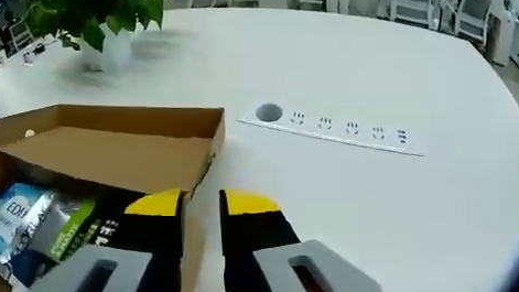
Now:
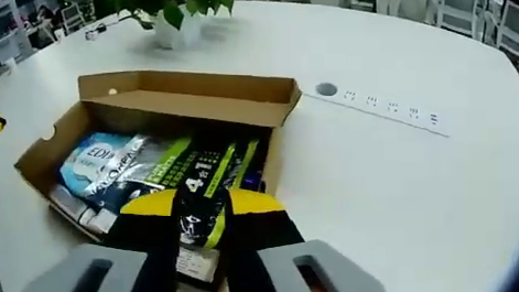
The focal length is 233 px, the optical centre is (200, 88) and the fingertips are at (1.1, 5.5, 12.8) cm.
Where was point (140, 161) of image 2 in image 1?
[47, 225]
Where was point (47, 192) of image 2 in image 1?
out of view
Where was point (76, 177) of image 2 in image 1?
out of view
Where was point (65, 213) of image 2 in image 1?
out of view
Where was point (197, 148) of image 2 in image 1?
[101, 214]
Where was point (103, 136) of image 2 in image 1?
[21, 186]
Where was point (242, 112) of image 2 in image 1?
[163, 154]
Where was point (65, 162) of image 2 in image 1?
out of view
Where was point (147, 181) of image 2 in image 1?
[50, 252]
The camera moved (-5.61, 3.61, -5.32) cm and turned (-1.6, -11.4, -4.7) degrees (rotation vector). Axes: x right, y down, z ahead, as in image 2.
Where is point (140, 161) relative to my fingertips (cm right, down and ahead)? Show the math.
Match in image 1: (47, 225)
Lens distortion: too large to triangulate
Depth ≈ 23.9 cm
Right of the camera ≈ -6.5 cm
Down from the camera ≈ 7.9 cm
From the fingertips = (right, down, depth) - fingertips = (-6.5, 7.9, 23.9) - (1.1, 5.5, 12.8) = (-7.6, 2.4, 11.1) cm
Between the fingers? no
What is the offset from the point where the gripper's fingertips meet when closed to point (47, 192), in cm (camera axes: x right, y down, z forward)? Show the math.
Match in image 1: out of view, so can't triangulate
Depth ≈ 24.7 cm
Right of the camera ≈ -21.1 cm
Down from the camera ≈ 14.3 cm
From the fingertips = (right, down, depth) - fingertips = (-21.1, 14.3, 24.7) - (1.1, 5.5, 12.8) = (-22.2, 8.8, 11.9) cm
Between the fingers? no
